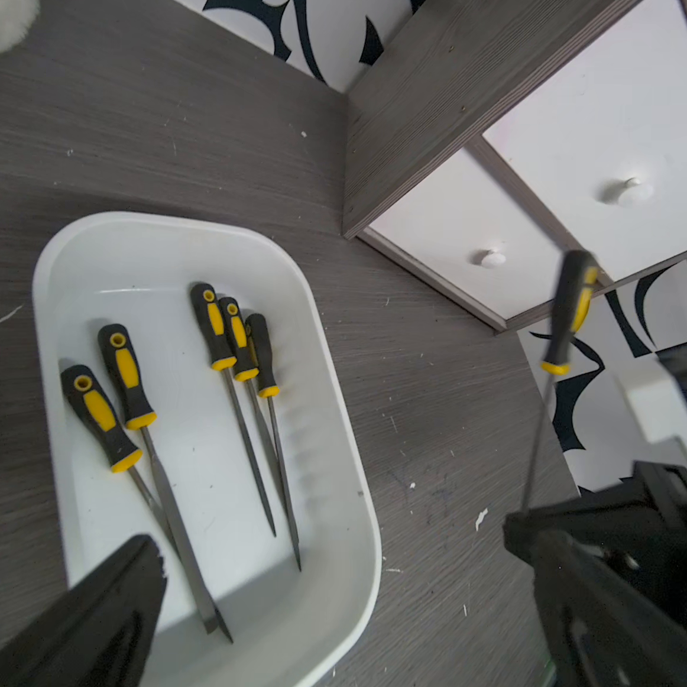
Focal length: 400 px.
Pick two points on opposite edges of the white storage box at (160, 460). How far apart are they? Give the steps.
Physical span ≈ 16.3 cm
Endpoints: (54, 474), (353, 436)
Span in pixels = sqrt((353 - 54)^2 + (474 - 436)^2) = 301 px
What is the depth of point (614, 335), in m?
0.647
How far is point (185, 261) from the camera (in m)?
0.269
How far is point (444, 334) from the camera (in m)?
0.527
